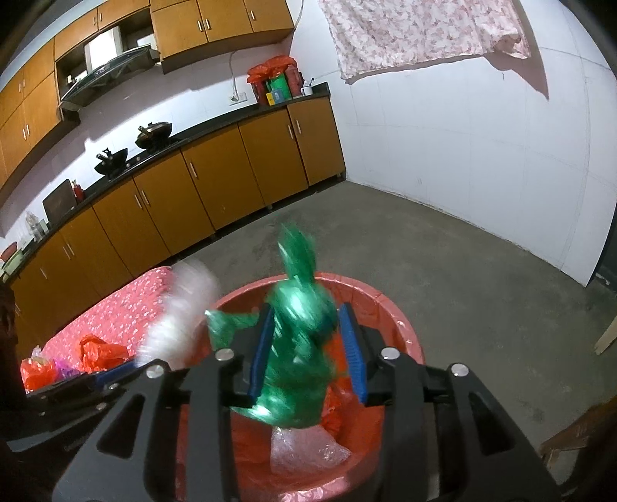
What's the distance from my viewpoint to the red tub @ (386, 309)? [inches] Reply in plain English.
The estimated depth of the red tub @ (386, 309) from the camera is 9.2 inches.
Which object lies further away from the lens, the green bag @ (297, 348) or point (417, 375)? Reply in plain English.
Of the green bag @ (297, 348) and point (417, 375), the one with the larger depth is the green bag @ (297, 348).
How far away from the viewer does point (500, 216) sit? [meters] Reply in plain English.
Point (500, 216) is at a depth of 0.851 meters.
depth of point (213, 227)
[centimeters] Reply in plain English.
Looking through the camera, point (213, 227) is about 159.3 centimeters away.
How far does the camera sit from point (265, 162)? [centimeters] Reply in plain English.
The camera sees point (265, 162) at a depth of 156.5 centimeters.
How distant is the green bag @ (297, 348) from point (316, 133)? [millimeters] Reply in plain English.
Measured point to point, point (316, 133) and the green bag @ (297, 348) are 1797 millimeters apart.
